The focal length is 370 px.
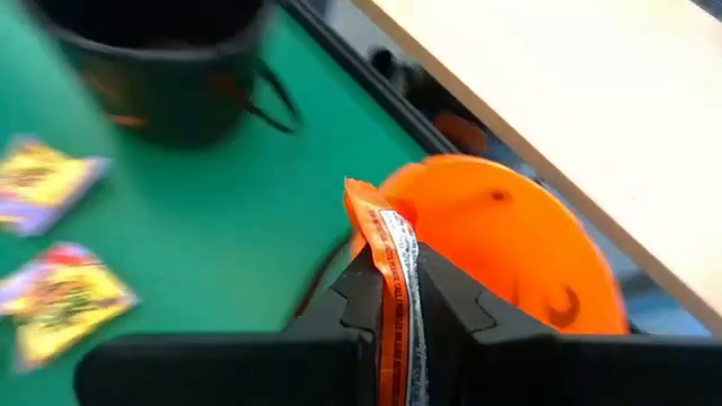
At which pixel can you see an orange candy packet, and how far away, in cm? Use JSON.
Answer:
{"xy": [390, 262], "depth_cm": 8.9}

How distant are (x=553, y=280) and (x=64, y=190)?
38.7cm

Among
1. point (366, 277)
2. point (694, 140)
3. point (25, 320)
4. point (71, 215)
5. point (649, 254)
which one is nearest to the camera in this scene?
point (366, 277)

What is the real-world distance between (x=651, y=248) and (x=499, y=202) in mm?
270

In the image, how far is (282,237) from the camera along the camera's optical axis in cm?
33.9

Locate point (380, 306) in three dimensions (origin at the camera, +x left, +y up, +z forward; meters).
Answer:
(-0.004, -0.021, 0.075)

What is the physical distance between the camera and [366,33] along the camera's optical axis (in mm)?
518

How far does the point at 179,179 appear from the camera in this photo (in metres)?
0.34

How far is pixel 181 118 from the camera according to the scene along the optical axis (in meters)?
0.29

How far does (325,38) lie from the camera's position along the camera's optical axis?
0.46m

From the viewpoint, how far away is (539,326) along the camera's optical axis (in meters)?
0.06

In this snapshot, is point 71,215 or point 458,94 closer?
point 71,215

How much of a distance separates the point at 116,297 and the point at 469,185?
10.92 inches

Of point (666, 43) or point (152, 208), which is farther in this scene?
point (666, 43)

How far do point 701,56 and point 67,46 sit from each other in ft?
3.12

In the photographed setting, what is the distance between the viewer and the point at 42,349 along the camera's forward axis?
0.24 meters

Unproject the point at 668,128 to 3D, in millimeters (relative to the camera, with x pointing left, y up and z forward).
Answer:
(-459, 110, 544)

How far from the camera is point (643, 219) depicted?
438 mm
